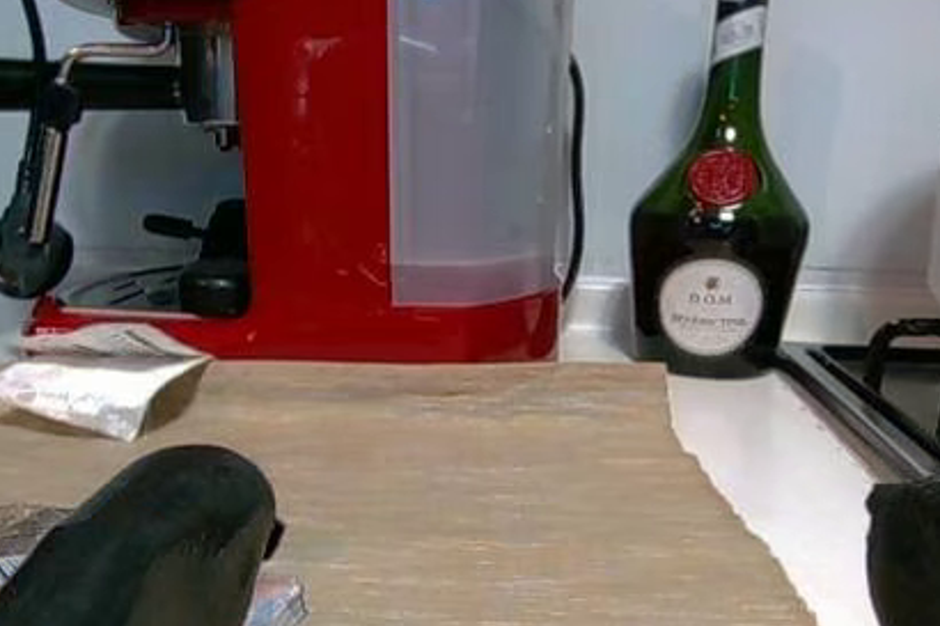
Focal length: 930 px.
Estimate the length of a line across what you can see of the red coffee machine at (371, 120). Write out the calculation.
Real size ≈ 24.6 cm
Edges: (30, 120), (565, 120)
Apparent size = 565 - 30 = 535 px
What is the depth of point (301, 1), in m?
0.383
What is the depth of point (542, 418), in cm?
39.5
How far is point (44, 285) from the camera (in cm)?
46.9
